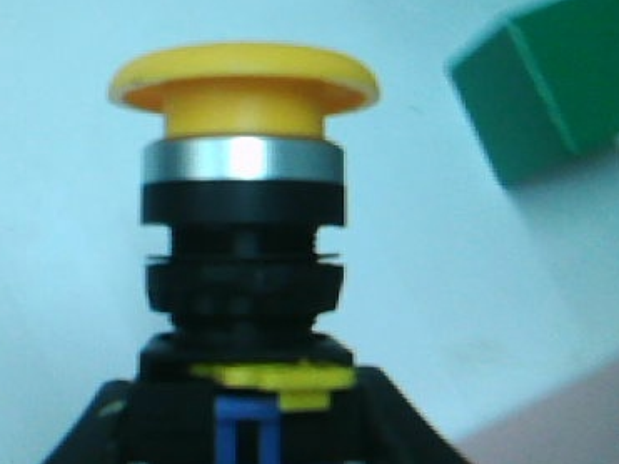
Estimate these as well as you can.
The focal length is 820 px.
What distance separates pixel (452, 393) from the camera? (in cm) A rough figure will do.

Approx. 31cm

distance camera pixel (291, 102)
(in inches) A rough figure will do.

Approx. 4in

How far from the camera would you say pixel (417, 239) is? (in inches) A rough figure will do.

Approx. 12in

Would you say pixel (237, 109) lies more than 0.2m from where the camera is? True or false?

False

